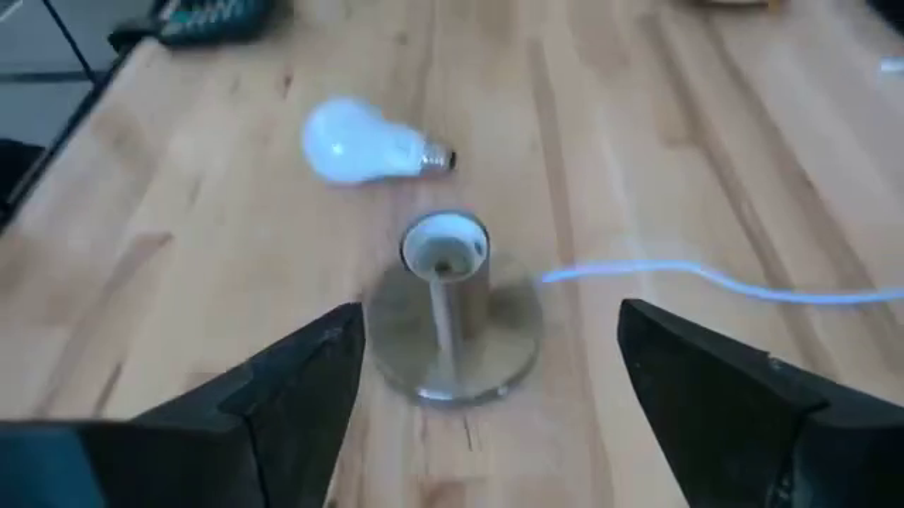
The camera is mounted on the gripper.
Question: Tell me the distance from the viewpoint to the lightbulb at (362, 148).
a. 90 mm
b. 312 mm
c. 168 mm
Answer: b

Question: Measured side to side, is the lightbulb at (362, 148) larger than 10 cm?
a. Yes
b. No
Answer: b

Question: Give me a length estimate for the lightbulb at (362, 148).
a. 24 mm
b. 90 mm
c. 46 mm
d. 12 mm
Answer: b

